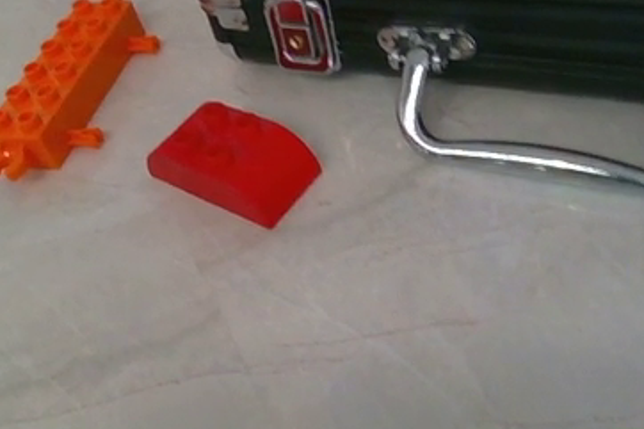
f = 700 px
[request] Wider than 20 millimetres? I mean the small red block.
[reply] yes
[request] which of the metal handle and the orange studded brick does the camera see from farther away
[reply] Probably the orange studded brick.
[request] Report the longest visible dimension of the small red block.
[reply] Somewhere around 55 millimetres.
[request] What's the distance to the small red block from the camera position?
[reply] 251 millimetres, roughly.
